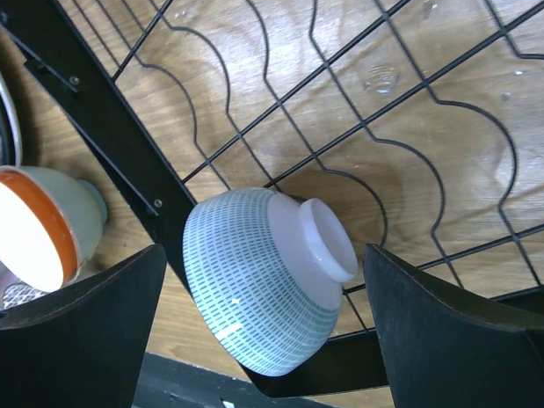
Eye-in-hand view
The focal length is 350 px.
Q1. Distance of pixel x=90, y=366 from the lens? Give it in m.
A1. about 0.091 metres

Q2. When you look at this photo, can you tell me which of the two, pixel x=170, y=254 or pixel x=291, y=256, is positioned farther away from the camera that took it?
A2. pixel x=170, y=254

Q3. Please report the distance between the lens and pixel x=224, y=268. Give it in m.
A3. about 0.159 metres

Q4. Please verify whether the lens is less than 0.37 metres from pixel x=330, y=279. Return a boolean.
A4. true

Q5. What's the camera's distance to pixel x=268, y=230? Give it in m.
A5. about 0.169 metres

Q6. Give me the range from the camera to pixel x=21, y=243. Give it in m.
A6. about 0.301 metres

Q7. how far apart pixel x=90, y=366 and pixel x=224, y=268
Give it in m.
A7. about 0.074 metres

